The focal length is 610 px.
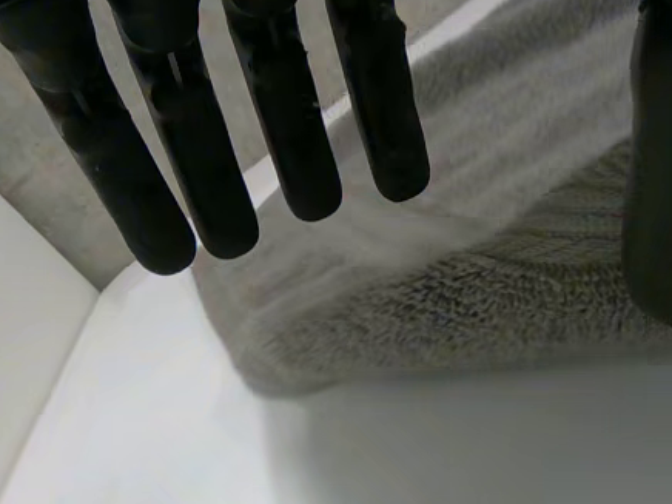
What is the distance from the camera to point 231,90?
0.65 metres

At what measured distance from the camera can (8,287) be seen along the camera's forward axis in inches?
21.58

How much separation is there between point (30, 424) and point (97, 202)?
27.3cm

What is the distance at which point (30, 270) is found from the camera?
0.59 m

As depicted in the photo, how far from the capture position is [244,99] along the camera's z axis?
2.132 ft

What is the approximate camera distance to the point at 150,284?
535 millimetres

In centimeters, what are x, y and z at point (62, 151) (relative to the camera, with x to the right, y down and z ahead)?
(-28.1, -10.2, 63.6)

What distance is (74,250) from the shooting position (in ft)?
2.19

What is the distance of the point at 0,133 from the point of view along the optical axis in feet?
2.04

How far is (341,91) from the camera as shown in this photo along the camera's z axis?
66.2 centimetres

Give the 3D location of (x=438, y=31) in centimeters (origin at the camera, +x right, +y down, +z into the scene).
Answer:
(10.6, -22.6, 63.5)

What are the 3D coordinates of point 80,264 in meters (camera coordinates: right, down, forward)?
(-0.281, 0.014, 0.673)

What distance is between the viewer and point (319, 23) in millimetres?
638
